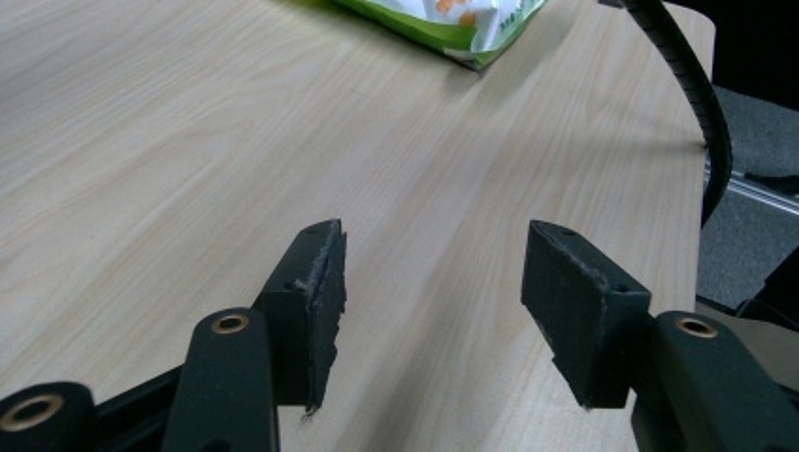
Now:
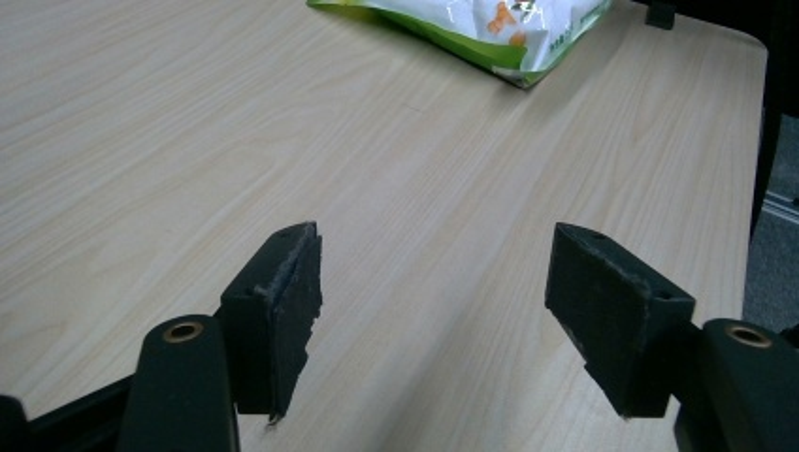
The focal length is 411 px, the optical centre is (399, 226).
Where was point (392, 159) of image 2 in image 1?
[340, 148]
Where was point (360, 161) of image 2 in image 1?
[306, 151]
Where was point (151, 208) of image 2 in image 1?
[73, 212]
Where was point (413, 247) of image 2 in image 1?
[362, 241]
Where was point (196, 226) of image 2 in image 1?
[125, 230]
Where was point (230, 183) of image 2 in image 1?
[163, 181]
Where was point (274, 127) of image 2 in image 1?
[211, 119]
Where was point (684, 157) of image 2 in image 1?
[638, 135]
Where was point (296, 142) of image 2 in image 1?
[236, 134]
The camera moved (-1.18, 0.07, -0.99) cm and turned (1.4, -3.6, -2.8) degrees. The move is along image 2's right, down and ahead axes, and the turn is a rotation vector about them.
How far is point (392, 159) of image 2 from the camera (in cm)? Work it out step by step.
Match in image 1: (340, 148)
Lens distortion: small
With the camera's turn undone = (340, 148) rotated by (-1.4, 3.6, 2.8) degrees = (370, 157)
Disparity in x = 370 - 392 = -22 px
Pixels from centre = 370 - 399 = -29 px
Depth = (focal length · move right - pixels from centre · move ahead) / disparity = (411 · (-1.18) - (-29) · (-0.99)) / (-22) = (-484.98 - 28.71) / (-22) = -513.69 / (-22) = 23.3 cm
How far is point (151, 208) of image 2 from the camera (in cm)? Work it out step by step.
Match in image 1: (73, 212)
Lens distortion: small
With the camera's turn undone = (73, 212) rotated by (-1.4, 3.6, 2.8) degrees = (114, 208)
Disparity in x = 114 - 151 = -37 px
Pixels from centre = 114 - 399 = -285 px
Depth = (focal length · move right - pixels from centre · move ahead) / disparity = (411 · (-1.18) - (-285) · (-0.99)) / (-37) = (-484.98 - 282.15) / (-37) = -767.13 / (-37) = 20.7 cm
